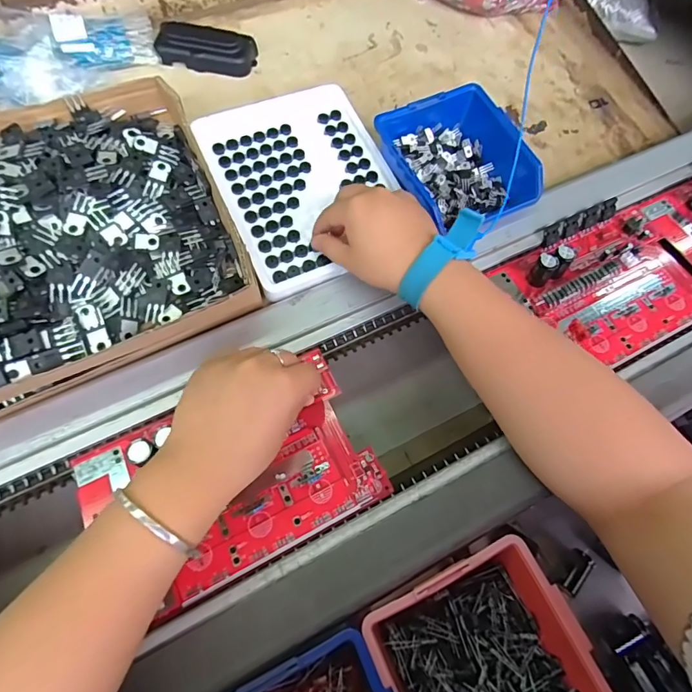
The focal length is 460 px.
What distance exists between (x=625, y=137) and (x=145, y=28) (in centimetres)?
56.1

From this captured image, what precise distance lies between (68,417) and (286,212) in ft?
0.79

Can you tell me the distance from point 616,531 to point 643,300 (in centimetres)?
22.8

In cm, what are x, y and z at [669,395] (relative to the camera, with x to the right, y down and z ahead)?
(25.3, 3.8, 35.4)

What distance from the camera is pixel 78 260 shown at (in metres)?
0.34

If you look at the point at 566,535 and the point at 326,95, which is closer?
the point at 566,535

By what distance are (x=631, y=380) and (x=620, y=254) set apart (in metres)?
0.13

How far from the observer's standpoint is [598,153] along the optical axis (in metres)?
0.51

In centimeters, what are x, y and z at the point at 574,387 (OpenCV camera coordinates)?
(14.5, 2.6, 28.8)

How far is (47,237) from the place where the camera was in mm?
332

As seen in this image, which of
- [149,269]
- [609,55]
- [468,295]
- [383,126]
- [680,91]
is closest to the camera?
[468,295]

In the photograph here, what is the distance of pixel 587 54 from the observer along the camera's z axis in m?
0.55

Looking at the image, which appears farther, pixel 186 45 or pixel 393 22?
pixel 393 22

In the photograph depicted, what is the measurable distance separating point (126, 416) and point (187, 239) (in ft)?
0.47

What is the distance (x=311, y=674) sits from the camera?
0.994 feet

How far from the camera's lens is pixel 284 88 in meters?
0.51

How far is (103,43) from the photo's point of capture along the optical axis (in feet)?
1.56

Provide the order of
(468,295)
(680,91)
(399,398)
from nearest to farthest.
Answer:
(468,295)
(399,398)
(680,91)

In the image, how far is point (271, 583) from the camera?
303mm

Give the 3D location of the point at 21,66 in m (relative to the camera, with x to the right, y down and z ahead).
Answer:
(-0.302, -0.261, 0.427)

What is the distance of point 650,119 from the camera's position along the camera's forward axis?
519 millimetres

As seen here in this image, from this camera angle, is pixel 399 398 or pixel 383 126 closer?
pixel 383 126

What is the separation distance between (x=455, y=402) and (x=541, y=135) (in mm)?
318
